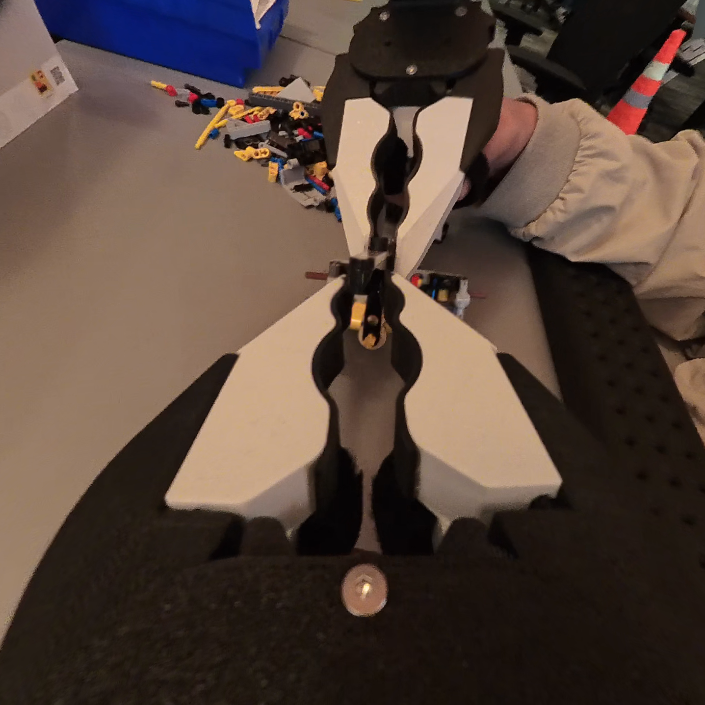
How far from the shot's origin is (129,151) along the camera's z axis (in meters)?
0.323

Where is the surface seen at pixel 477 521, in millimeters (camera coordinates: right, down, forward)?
(19, 25, 62)

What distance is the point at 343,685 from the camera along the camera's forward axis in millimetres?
46

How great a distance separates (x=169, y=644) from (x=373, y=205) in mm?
171

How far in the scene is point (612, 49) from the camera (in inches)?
35.14

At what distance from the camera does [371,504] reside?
21.8cm

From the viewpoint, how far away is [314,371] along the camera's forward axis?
0.092 metres

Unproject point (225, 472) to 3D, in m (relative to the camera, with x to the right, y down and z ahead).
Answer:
(-0.021, 0.020, 0.072)

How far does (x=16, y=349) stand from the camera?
8.67 inches

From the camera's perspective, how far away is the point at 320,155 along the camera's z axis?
1.126 feet

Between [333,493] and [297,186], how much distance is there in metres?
0.256

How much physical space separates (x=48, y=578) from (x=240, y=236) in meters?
0.273

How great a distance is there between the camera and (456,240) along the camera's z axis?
358 mm

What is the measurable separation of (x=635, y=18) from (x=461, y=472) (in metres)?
1.350

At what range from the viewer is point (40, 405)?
209mm

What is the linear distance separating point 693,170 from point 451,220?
8.21 inches

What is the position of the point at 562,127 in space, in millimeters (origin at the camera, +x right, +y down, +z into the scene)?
(167, -178, 285)

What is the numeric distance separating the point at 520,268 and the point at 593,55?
105.3 centimetres
